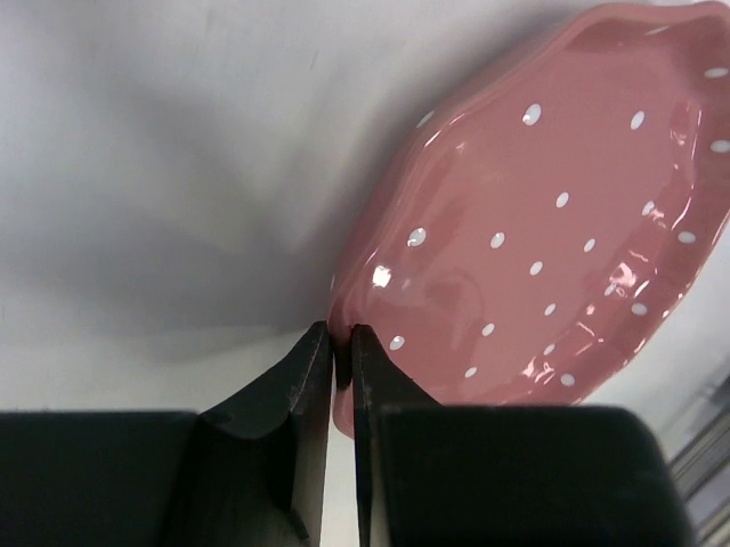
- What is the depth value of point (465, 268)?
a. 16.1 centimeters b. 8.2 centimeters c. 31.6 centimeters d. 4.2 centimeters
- a. 16.1 centimeters
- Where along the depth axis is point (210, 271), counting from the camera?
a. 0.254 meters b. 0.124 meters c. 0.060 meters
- b. 0.124 meters
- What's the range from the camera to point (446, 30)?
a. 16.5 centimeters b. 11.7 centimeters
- b. 11.7 centimeters
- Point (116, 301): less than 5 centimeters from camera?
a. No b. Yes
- a. No
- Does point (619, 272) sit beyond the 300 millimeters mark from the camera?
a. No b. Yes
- a. No
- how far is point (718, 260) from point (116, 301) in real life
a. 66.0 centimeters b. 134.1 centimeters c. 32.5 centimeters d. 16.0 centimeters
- c. 32.5 centimeters
